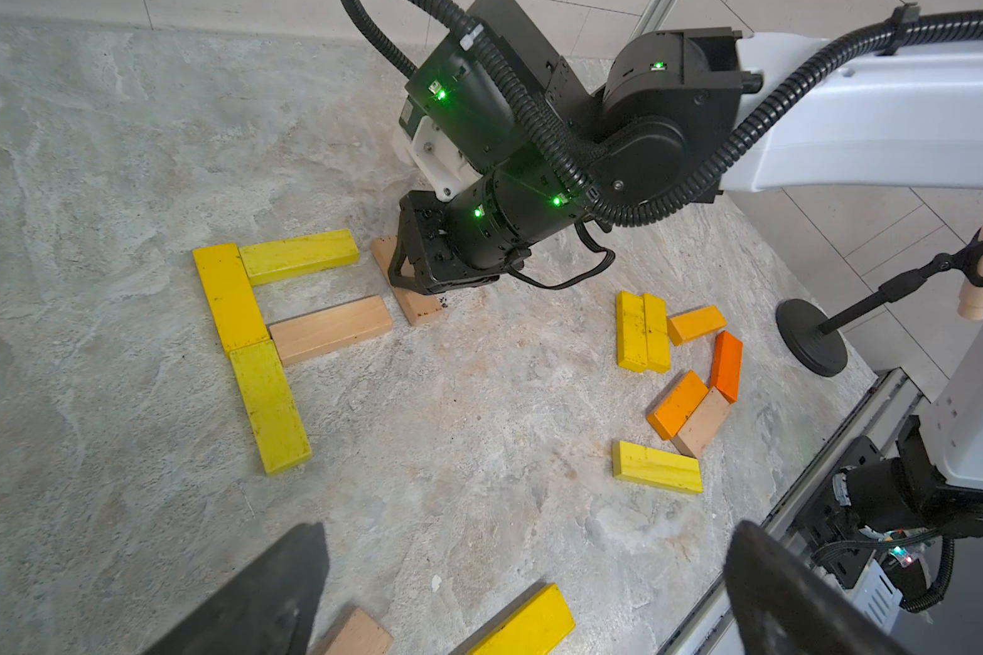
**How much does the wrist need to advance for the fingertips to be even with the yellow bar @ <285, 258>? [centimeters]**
25.6 cm

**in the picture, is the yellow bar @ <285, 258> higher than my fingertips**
yes

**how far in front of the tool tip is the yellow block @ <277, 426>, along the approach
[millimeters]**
155 mm

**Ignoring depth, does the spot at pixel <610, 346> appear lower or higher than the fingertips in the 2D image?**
higher

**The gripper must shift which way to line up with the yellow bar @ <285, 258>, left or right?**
left

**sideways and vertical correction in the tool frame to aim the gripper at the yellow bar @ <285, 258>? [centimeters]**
19.5 cm to the left and 4.1 cm down

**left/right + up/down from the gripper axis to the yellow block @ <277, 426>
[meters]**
0.169 m to the left and 0.114 m down

